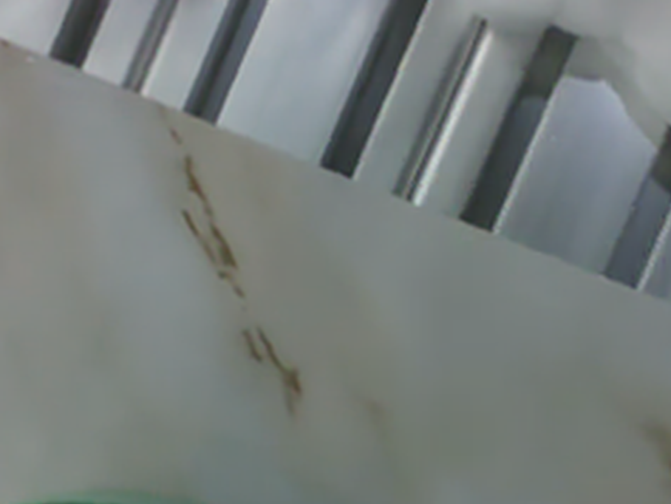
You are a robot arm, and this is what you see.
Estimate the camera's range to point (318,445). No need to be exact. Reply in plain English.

I'd say 33 cm.

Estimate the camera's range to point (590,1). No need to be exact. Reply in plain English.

I'd say 32 cm.

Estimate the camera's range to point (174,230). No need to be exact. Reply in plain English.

I'd say 34 cm.

